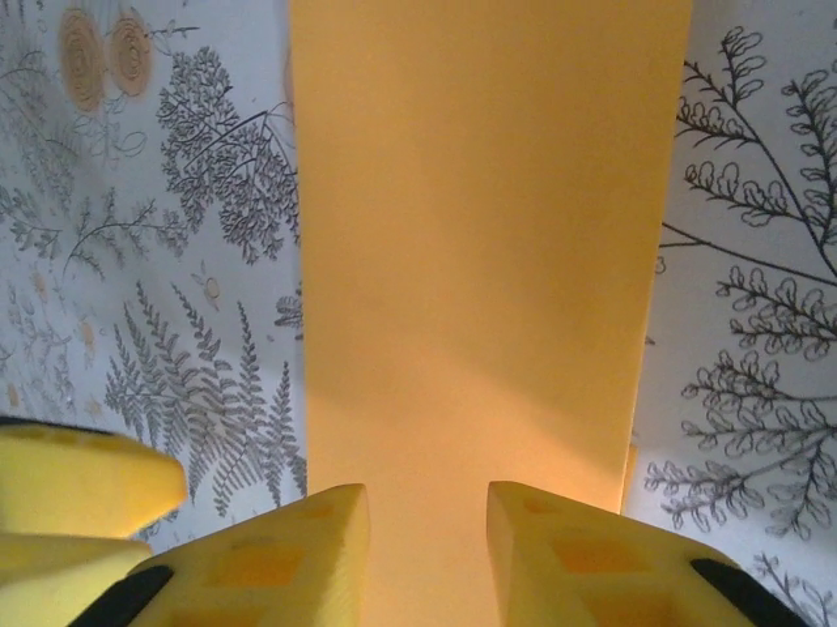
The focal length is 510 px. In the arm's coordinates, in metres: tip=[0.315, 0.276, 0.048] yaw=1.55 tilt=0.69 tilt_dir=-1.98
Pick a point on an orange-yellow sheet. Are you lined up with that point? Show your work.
Orange-yellow sheet: pixel (484, 140)
Going straight down, the gripper lands at: (514, 440)
Offset right in the picture ≈ -0.007 m
Offset up in the picture ≈ 0.068 m
Picture right, in the arm's axes = (cos(yaw), sin(yaw)) = (cos(1.55), sin(1.55)) = (0.021, 1.000)
Picture up, in the arm's axes = (-sin(yaw), cos(yaw)) = (-1.000, 0.021)
Move = offset right · picture right + offset up · picture up = -0.007 · (0.021, 1.000) + 0.068 · (-1.000, 0.021) = (-0.068, -0.006) m
Target = tip + move = (0.315, 0.276) + (-0.068, -0.006) = (0.247, 0.270) m
Length of the move = √((-0.068)² + (-0.006)²) = 0.068 m
Lined up (within 0.02 m)? 0.068 ≥ 0.02, so no
